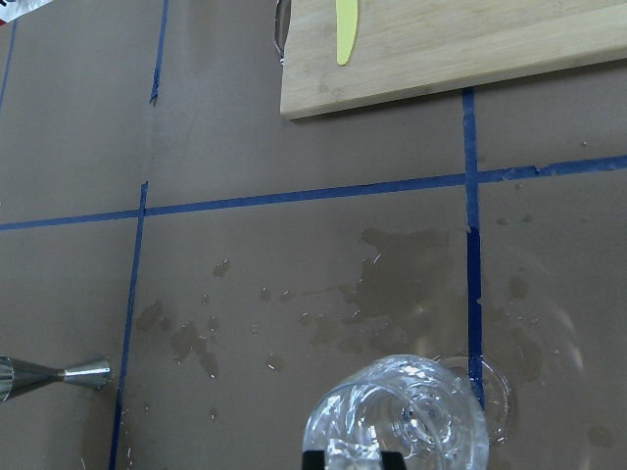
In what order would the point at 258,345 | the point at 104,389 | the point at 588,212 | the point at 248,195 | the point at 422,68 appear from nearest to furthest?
the point at 588,212
the point at 422,68
the point at 258,345
the point at 248,195
the point at 104,389

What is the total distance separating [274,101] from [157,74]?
8.22 inches

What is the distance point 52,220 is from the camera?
663mm

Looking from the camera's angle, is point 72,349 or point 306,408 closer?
point 306,408

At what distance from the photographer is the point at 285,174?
0.48 meters

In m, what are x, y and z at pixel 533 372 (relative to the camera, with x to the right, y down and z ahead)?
(0.162, 0.103, 0.336)

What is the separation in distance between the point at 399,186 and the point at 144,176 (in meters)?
0.34

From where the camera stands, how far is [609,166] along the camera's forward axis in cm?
33.6

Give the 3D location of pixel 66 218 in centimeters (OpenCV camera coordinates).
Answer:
(-35.5, -2.1, 64.7)

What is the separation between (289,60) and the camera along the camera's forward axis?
0.48 meters

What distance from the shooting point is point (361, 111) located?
0.45m

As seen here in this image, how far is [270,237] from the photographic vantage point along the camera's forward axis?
0.47m

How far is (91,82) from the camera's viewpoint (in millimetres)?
680

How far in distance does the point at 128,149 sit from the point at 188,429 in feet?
1.20

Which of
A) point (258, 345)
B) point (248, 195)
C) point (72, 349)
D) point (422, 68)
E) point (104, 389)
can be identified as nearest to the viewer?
point (422, 68)

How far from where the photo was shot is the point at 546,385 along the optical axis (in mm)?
330

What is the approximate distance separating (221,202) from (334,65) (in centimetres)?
19.2

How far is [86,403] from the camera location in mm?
556

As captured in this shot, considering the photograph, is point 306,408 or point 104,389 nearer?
point 306,408

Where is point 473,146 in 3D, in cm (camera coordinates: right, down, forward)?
(13.6, -7.5, 38.7)

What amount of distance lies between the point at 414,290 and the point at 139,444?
356mm

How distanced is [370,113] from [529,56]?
0.14 metres

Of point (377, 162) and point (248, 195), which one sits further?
point (248, 195)
